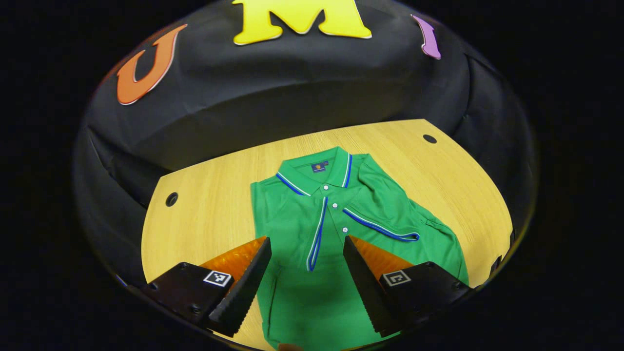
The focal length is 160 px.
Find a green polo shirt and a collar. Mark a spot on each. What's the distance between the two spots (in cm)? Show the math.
Green polo shirt: at (330, 198), depth: about 29.0 cm
Collar: at (304, 185), depth: about 31.6 cm
Gap in the image plane: about 5.5 cm
Depth gap = 31.6 - 29.0 = 2.6 cm
Distance = sqrt(gap in the image plane^2 + depth gap^2) = sqrt(5.5^2 + 2.6^2) = 6.1 cm
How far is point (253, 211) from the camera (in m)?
0.285
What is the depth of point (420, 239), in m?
0.201
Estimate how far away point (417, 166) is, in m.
0.325
